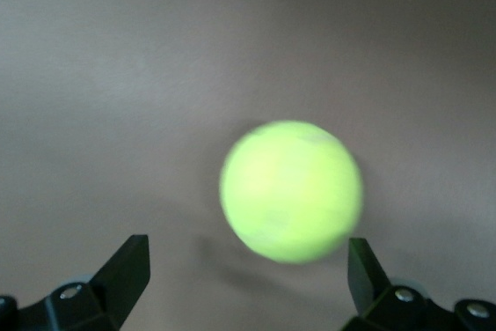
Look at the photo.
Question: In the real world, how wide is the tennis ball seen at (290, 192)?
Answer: Maybe 7.3 centimeters.

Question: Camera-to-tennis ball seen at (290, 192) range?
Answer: Its depth is about 16.2 centimeters.

